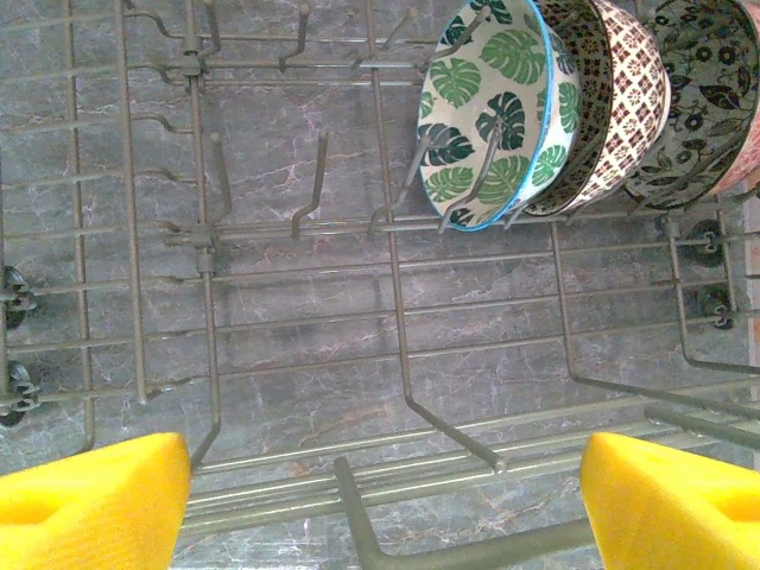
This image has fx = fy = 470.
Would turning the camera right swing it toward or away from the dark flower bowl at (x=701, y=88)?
Toward.
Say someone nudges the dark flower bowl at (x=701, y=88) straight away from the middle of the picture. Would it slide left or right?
Right.
